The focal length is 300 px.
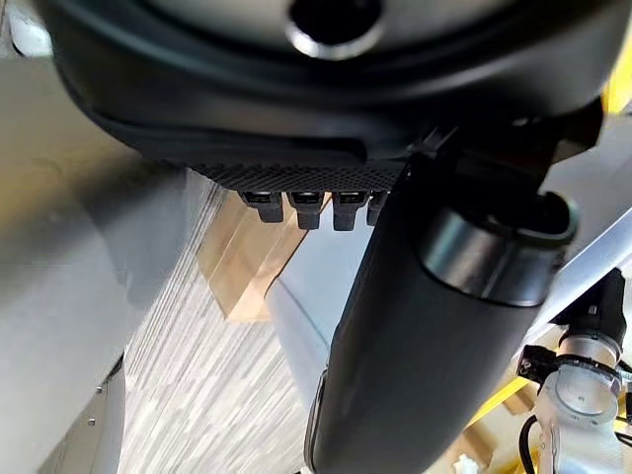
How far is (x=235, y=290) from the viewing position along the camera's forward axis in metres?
0.555

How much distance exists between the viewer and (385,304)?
6.9 cm

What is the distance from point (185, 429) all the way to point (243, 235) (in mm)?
964

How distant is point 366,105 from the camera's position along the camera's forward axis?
51mm

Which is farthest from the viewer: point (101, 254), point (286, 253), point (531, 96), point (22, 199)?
point (286, 253)

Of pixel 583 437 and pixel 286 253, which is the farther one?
pixel 286 253

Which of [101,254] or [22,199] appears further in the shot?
[101,254]

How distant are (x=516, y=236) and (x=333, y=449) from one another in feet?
0.284

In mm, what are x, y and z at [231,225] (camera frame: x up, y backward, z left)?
(50, -595, 194)

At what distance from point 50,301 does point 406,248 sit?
0.337 ft

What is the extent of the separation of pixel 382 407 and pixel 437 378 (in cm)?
1.9

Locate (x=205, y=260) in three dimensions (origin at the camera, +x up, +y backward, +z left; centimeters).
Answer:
(-2.1, -64.5, 26.6)

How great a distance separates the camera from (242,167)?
0.252 ft

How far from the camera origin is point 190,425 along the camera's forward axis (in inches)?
43.99

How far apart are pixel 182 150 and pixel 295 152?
2.4 cm

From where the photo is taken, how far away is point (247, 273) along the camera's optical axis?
53.9 cm

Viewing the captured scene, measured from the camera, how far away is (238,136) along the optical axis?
0.197 feet

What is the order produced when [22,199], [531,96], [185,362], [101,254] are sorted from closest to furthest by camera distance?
1. [531,96]
2. [22,199]
3. [101,254]
4. [185,362]

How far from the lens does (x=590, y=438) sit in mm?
312

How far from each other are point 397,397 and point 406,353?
0.016m

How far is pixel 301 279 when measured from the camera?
1.644ft

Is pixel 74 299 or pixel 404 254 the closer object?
pixel 404 254

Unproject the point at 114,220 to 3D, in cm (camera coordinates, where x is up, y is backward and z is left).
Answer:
(1.0, -10.4, 7.5)
